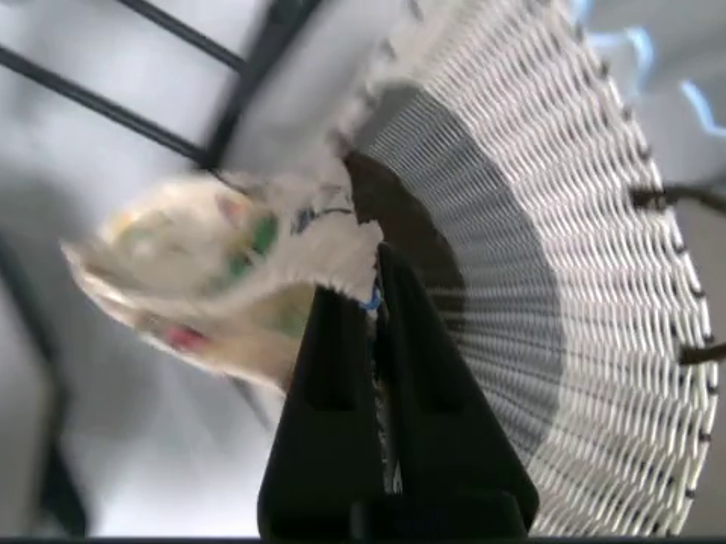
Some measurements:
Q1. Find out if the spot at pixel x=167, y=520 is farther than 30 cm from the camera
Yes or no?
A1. yes

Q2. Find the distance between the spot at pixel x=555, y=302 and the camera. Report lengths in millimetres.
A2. 515 mm

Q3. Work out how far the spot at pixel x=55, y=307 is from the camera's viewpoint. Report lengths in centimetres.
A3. 58.2 cm

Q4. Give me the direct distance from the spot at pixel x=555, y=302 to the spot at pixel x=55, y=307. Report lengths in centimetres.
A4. 58.7 cm

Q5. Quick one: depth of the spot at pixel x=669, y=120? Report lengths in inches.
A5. 43.8 in

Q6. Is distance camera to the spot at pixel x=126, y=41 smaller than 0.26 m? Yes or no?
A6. no

